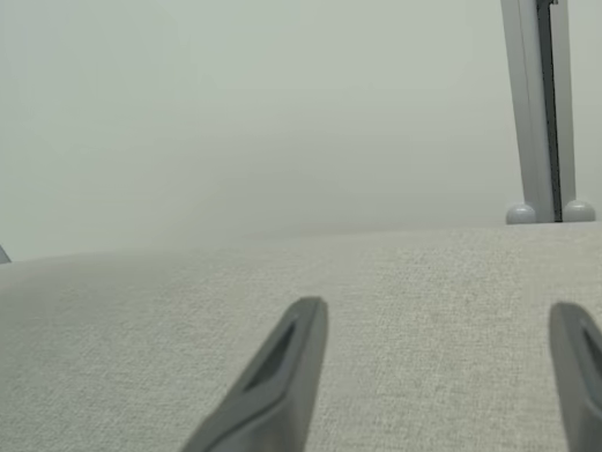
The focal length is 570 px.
measured depth of the point at (82, 265) (centimeters): 57.6
measured depth of the point at (34, 83) (centimeters): 92.4
measured depth of the point at (114, 350) (centimeters): 39.1
measured depth of the point at (416, 368) (centimeters): 27.6
measured depth of the point at (128, 152) (centimeters): 91.0
measured depth of the point at (503, 331) (centimeters): 28.0
depth of the point at (149, 72) (centimeters): 82.1
distance from the point at (128, 152) to the point at (149, 72) (centimeters): 13.8
